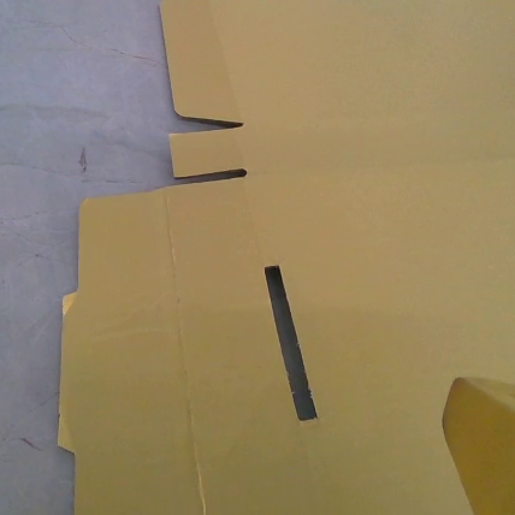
> distance left right from fingers to the paper box at <378, 178>? A rough figure will do.
7 centimetres to the right, approximately.
> what's the forward distance to the paper box at <378, 178> from the fingertips along the gripper's pointing direction
A rough figure will do.
12 centimetres along the approach axis.
